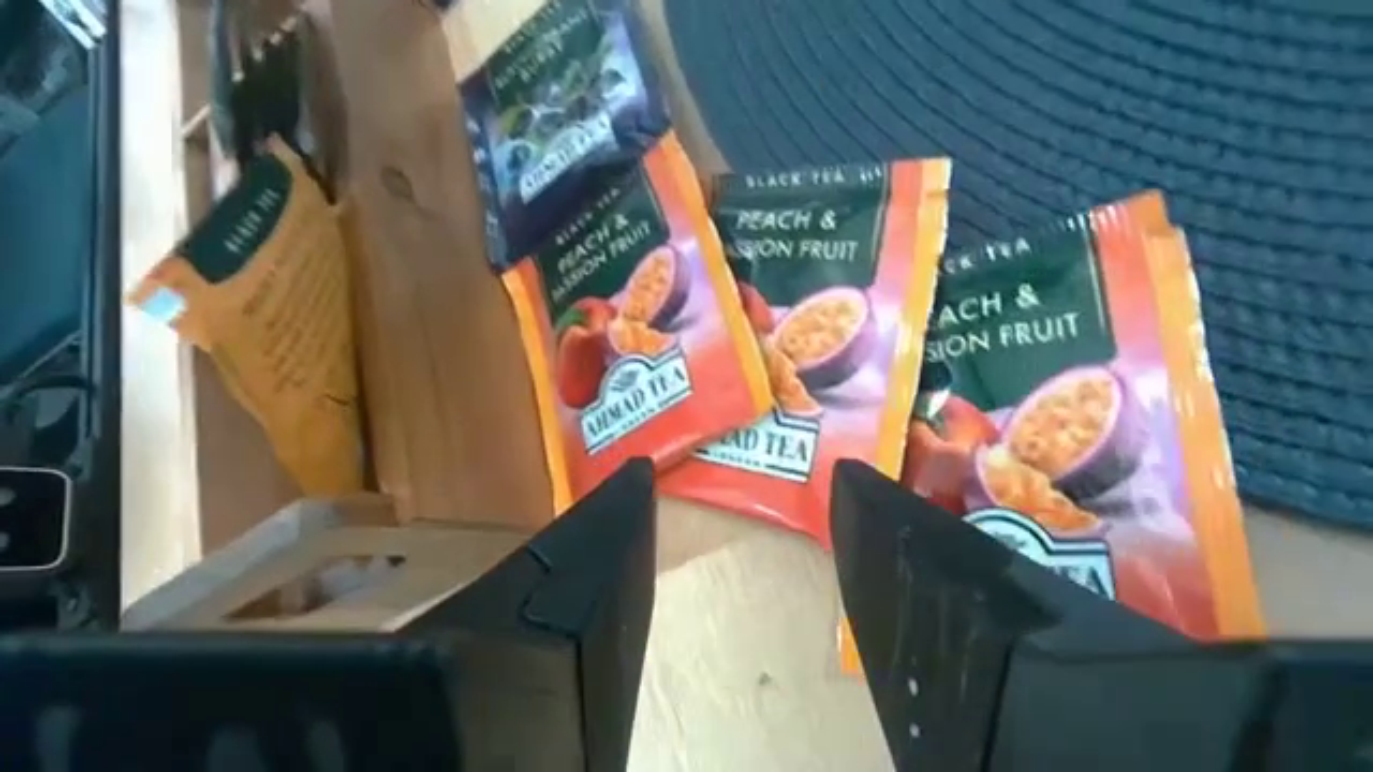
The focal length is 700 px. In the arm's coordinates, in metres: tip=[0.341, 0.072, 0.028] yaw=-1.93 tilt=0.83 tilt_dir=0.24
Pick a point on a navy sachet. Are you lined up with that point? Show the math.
Navy sachet: at (563, 108)
Spot straight below the gripper: (820, 519)
Error right in the image ≈ -0.067 m
Error up in the image ≈ 0.116 m
Image right, in the arm's axes = (cos(yaw), sin(yaw)) = (cos(-1.93), sin(-1.93)) = (-0.352, -0.936)
Image up, in the arm's axes = (-sin(yaw), cos(yaw)) = (0.936, -0.352)
Move = error right × image right + error up × image up = -0.067 × (-0.352, -0.936) + 0.116 × (0.936, -0.352) = (0.132, 0.022) m
Goal = tip + move = (0.341, 0.072) + (0.132, 0.022) = (0.473, 0.094) m
Distance to move = √(0.132² + 0.022²) = 0.134 m
Lined up (within 0.02 m)? 0.134 ≥ 0.02, so no
